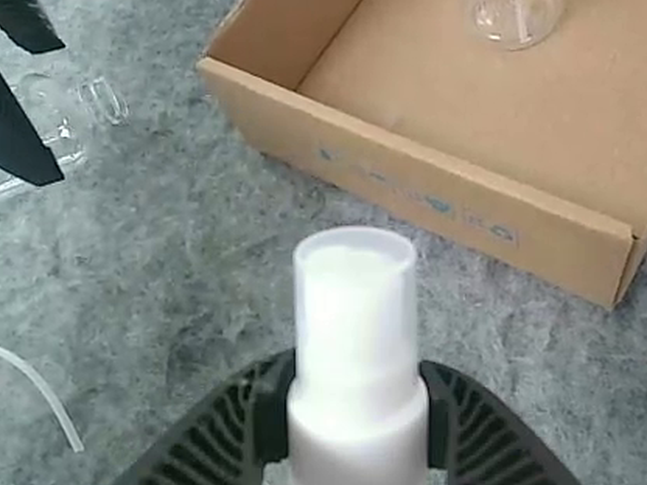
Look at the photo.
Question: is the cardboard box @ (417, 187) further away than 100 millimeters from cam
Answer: yes

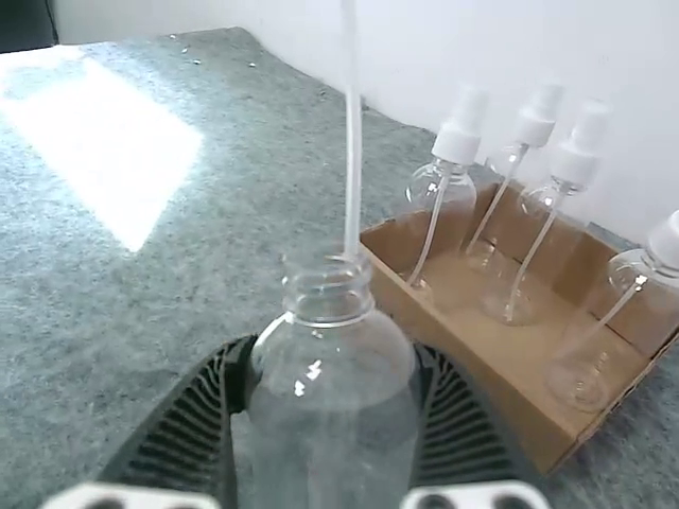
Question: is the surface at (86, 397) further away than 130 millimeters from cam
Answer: yes

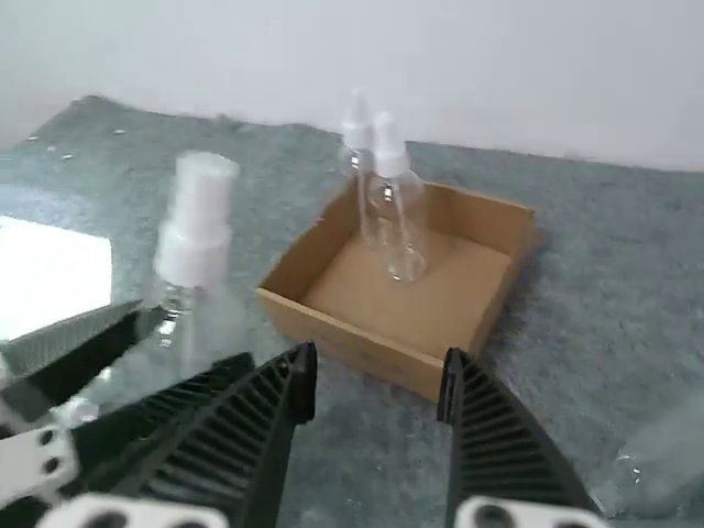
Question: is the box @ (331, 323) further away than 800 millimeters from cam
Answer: no

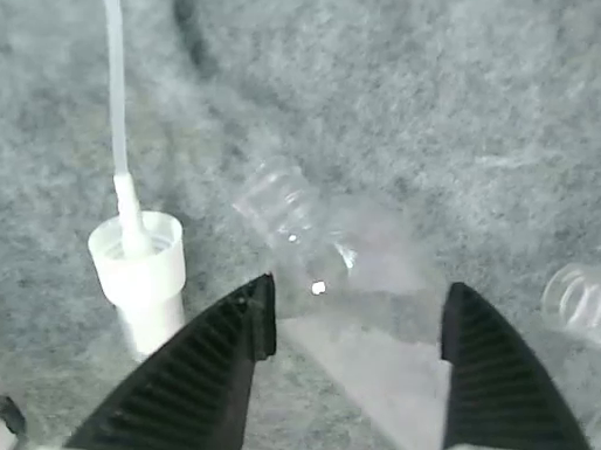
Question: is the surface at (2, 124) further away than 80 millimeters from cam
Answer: yes

